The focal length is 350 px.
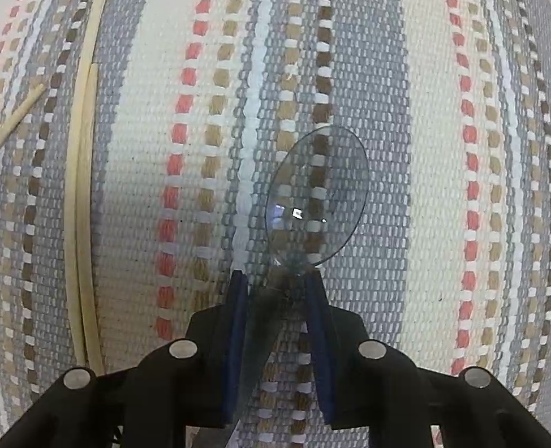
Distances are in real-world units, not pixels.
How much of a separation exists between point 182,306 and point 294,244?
0.162 ft

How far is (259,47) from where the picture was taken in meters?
0.135

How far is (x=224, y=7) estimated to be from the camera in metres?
0.136

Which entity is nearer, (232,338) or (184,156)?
(232,338)

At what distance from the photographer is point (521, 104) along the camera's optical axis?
5.38 inches

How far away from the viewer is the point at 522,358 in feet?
0.428

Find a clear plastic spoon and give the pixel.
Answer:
[317,197]

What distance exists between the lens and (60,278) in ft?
0.420

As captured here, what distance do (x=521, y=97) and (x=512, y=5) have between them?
6.7 cm

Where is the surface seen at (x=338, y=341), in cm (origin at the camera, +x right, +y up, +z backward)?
(1.5, -2.9, -8.1)

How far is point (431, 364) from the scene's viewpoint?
0.130 metres

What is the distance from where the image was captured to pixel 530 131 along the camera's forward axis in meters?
0.136

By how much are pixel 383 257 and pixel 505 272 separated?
0.063m

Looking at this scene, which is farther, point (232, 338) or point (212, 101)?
point (212, 101)

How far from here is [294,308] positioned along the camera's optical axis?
13.0cm

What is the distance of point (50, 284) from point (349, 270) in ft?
0.416

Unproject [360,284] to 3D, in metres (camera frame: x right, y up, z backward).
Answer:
(0.033, -0.024, -0.131)
